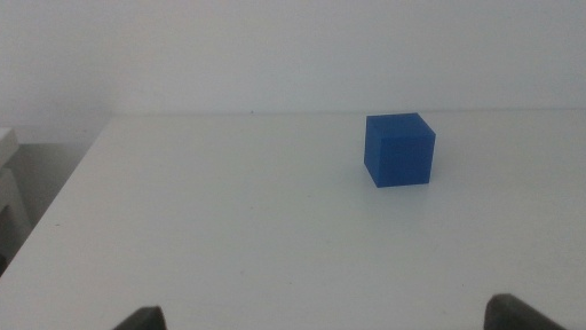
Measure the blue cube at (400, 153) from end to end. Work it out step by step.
Physical span ~ 7.0 cm
Endpoints: (400, 114), (400, 186)
Apparent span = 186 - 114 = 72 px
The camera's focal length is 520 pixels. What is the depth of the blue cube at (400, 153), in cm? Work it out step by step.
Distance = focal length * physical span / apparent span = 520 * 7.0 / 72 = 50.6 cm
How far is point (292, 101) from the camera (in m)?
0.62
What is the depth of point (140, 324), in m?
0.11
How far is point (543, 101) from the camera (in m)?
0.64
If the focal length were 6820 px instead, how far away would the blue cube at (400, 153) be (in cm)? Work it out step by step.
Distance = focal length * physical span / apparent span = 6820 * 7.0 / 72 = 663.1 cm
